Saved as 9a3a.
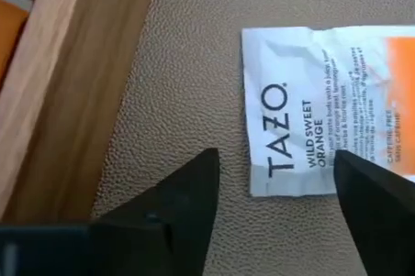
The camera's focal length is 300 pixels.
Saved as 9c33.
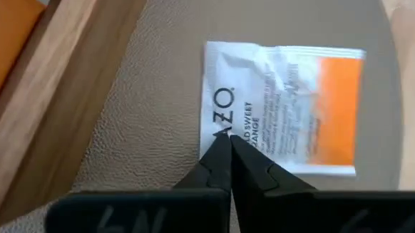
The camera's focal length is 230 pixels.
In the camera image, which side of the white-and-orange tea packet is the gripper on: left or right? left
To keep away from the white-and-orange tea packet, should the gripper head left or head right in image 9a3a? left
